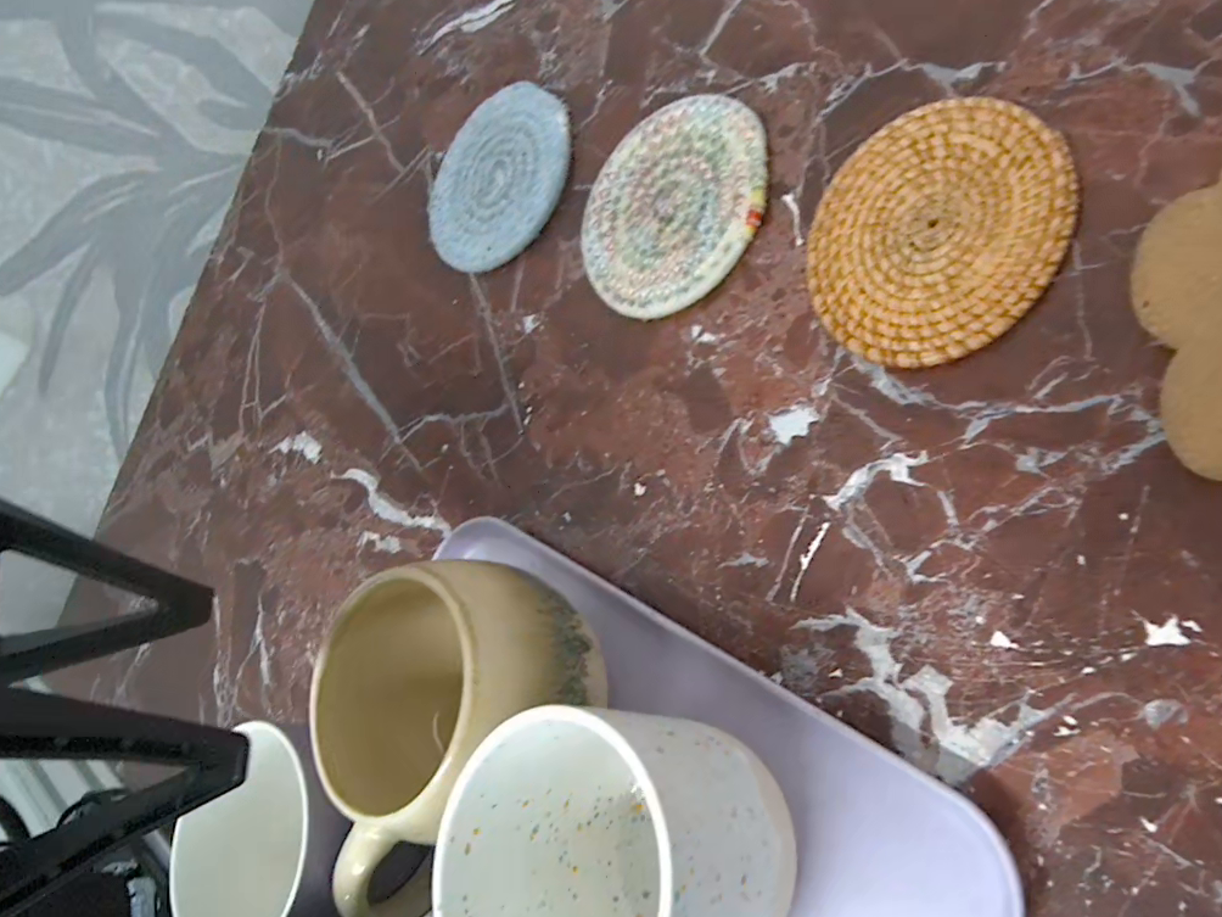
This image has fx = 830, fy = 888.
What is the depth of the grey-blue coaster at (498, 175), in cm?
44.2
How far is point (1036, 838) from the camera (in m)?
0.264
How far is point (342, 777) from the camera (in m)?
0.303
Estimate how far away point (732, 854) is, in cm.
24.3
